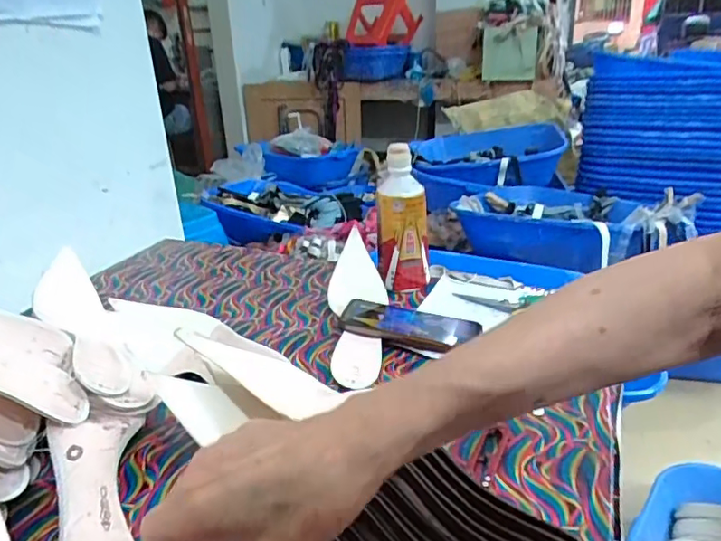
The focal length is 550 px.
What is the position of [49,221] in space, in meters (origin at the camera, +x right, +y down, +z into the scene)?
(-0.482, -0.076, 0.859)

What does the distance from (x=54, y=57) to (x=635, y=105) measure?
2139 millimetres

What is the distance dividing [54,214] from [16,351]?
1.570 ft

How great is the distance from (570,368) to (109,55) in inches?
33.59

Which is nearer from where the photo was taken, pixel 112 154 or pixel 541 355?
pixel 541 355

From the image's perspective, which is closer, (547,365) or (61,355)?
(547,365)

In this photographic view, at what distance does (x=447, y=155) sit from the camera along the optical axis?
248.9cm

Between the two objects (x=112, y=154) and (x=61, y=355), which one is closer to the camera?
(x=61, y=355)

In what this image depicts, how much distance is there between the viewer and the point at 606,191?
211.2 centimetres

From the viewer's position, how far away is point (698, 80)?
7.557ft

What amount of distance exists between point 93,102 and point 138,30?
137 millimetres

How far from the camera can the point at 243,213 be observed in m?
1.99

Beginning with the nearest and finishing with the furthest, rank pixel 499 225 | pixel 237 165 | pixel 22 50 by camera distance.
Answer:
pixel 22 50 → pixel 499 225 → pixel 237 165

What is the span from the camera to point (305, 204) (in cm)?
212.0

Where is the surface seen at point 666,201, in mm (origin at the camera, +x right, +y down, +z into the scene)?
(1021, -231, 1851)

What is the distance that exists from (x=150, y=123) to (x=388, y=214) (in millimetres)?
488

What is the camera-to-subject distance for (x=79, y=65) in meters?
0.85

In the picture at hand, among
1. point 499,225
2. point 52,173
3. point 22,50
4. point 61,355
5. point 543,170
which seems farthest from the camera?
point 543,170

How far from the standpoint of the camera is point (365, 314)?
66.5cm

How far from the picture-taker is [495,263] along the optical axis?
1.39 meters

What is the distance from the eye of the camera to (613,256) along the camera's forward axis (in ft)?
5.29

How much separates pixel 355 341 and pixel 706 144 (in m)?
2.11

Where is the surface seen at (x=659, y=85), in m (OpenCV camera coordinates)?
(1.212, -0.749, 2.244)
